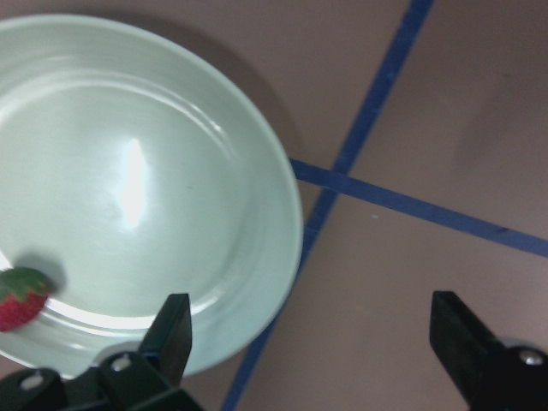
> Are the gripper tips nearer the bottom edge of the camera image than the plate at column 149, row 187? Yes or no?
Yes.
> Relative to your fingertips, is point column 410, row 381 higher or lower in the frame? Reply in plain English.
In the frame, point column 410, row 381 appears lower than the fingertips.
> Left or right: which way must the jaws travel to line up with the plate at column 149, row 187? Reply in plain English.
To center on the plate at column 149, row 187, the arm must translate left.
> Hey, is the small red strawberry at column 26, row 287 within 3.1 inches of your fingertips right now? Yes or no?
no
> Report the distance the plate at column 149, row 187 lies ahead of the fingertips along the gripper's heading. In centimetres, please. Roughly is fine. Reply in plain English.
Projected onto the approach axis, the distance from the fingertips to the plate at column 149, row 187 comes to 5 centimetres.
